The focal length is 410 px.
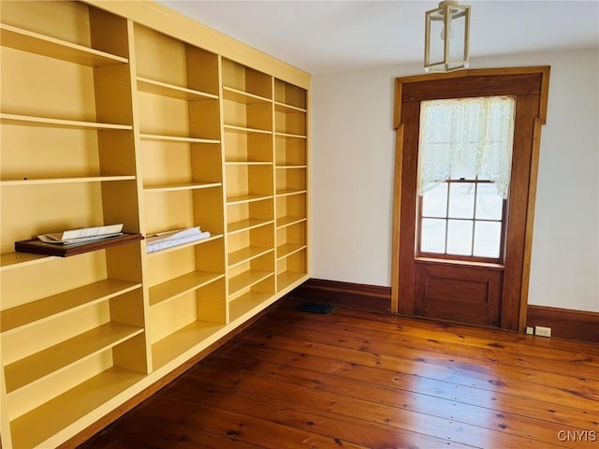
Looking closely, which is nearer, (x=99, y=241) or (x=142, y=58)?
(x=99, y=241)

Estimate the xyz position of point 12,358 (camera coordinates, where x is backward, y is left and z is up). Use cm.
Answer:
(-195, 137, -64)

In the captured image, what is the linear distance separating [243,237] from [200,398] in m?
1.50

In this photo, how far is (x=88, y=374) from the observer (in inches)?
91.5

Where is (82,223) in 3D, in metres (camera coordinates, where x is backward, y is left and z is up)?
(-2.25, 1.20, 0.01)

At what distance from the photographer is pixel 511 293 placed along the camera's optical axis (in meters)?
3.73

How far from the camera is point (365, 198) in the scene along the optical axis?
13.8ft

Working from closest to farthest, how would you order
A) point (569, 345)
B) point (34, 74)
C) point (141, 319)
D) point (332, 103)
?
point (34, 74)
point (141, 319)
point (569, 345)
point (332, 103)

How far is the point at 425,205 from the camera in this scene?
13.1ft

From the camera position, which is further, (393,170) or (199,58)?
(393,170)

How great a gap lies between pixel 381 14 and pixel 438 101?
149cm

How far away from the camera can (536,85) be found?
3.46 metres

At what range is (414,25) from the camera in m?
2.73

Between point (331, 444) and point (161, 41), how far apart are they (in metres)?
2.71

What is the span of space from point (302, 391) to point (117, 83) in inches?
88.1

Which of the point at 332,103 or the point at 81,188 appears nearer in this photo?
the point at 81,188

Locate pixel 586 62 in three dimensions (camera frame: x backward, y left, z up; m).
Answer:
(-3.32, -2.34, 1.32)

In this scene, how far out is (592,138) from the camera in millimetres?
3361

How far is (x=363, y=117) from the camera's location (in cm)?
410

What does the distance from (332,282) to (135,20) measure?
10.3 feet

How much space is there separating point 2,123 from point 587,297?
4.31 m

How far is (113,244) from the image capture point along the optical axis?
206cm

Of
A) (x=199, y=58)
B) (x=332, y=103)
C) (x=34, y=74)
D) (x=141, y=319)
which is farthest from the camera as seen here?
(x=332, y=103)
